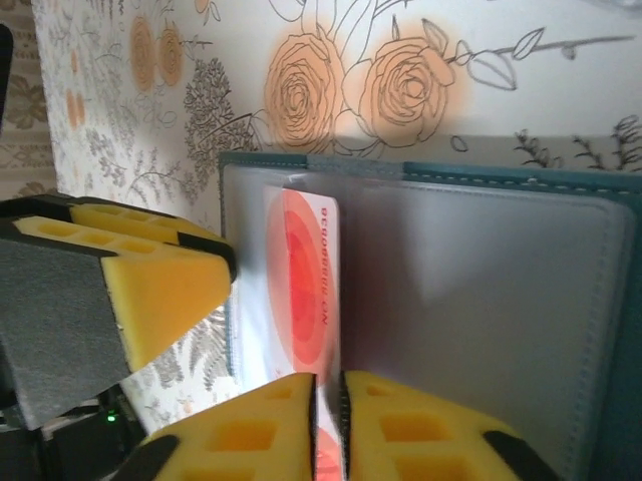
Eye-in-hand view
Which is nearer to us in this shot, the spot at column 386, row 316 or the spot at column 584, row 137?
the spot at column 584, row 137
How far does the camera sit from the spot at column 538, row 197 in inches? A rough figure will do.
3 in
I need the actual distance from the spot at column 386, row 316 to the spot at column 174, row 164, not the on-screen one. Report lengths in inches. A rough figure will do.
6 in
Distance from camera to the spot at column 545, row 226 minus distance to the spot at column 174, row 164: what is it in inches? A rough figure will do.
-6 in
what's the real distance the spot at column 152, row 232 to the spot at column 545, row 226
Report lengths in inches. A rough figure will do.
5 in
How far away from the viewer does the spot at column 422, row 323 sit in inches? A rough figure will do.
4 in
